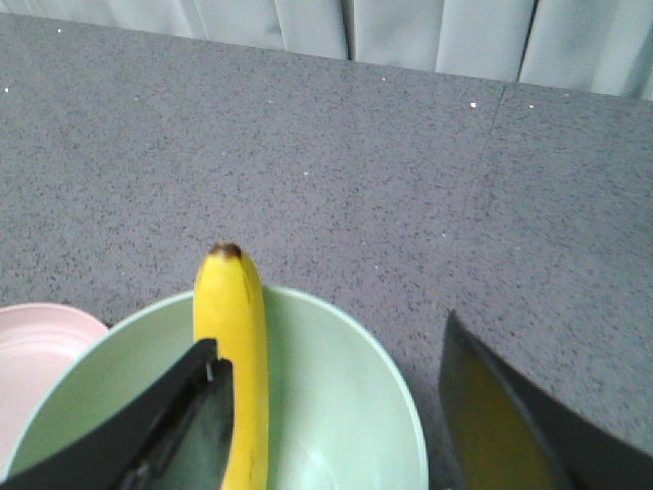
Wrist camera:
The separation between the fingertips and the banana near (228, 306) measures 15.2 cm.
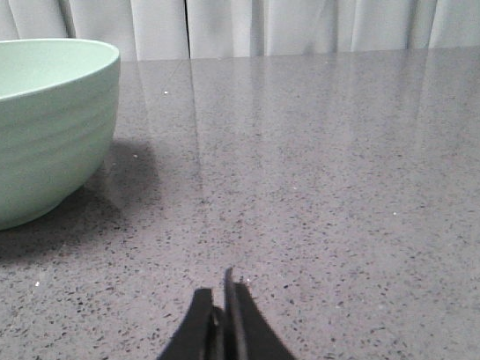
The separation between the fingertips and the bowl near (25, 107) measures 15.8 cm.
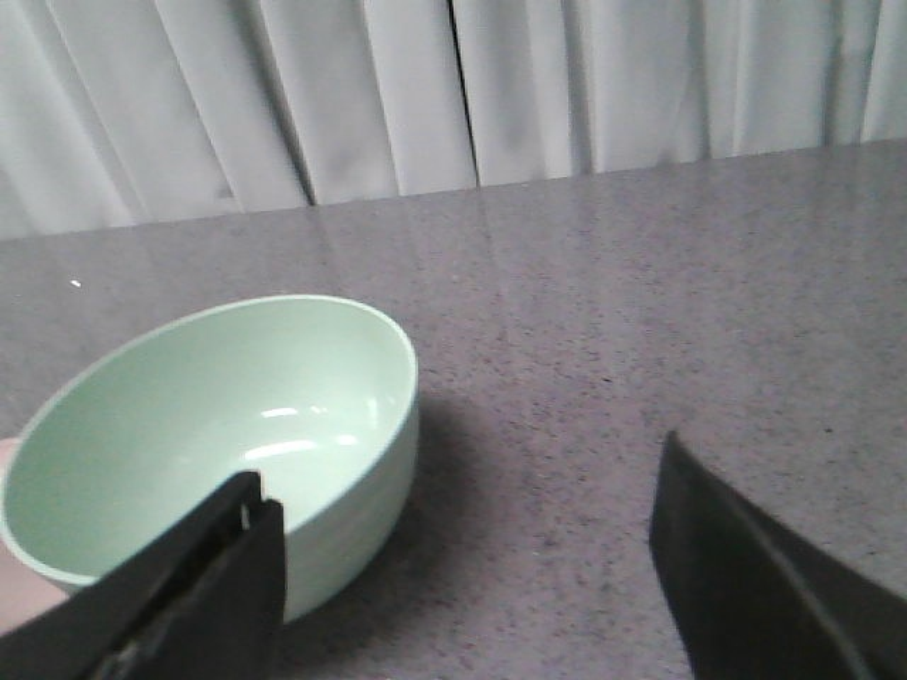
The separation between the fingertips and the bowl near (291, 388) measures 32.9 cm.
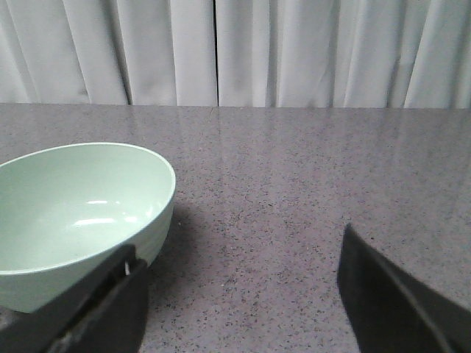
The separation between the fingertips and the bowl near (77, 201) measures 35.2 cm.
